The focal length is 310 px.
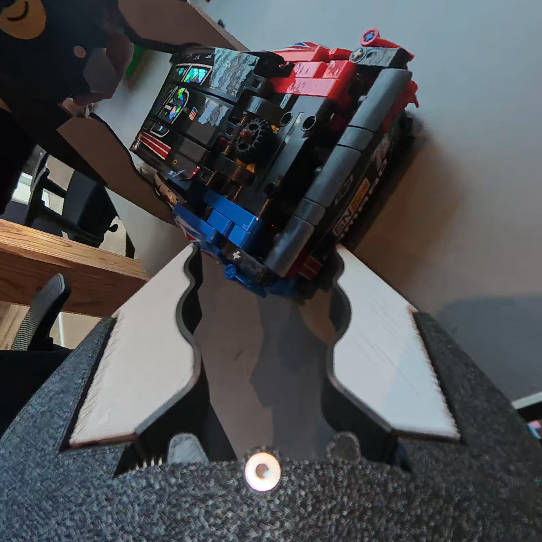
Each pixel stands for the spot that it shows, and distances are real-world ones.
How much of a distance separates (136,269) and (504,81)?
113.9 cm

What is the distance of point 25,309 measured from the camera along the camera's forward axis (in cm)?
264.9

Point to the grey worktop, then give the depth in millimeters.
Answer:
(493,107), 136 millimeters

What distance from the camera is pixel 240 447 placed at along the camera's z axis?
0.567ft

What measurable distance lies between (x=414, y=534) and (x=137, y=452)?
5.0 cm

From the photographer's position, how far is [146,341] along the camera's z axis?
3.19 inches

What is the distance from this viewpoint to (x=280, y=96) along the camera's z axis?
153 millimetres

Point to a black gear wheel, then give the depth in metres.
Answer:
[252,139], 0.144 metres

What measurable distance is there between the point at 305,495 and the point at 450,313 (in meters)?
0.103

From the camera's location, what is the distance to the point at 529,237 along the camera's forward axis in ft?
0.377

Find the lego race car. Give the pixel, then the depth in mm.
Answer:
(279,155), 142 mm

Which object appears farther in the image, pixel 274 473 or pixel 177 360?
pixel 177 360

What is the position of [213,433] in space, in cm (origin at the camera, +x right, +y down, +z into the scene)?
(-4.1, 11.3, 21.1)

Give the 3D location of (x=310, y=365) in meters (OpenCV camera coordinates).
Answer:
(0.020, 0.049, 0.159)

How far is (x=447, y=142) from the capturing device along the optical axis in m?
0.145

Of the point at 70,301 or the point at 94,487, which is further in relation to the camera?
the point at 70,301

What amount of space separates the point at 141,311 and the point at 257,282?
0.063 meters

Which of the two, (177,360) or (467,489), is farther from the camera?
(177,360)

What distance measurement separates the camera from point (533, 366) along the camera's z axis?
0.104 metres

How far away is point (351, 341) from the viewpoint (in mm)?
83
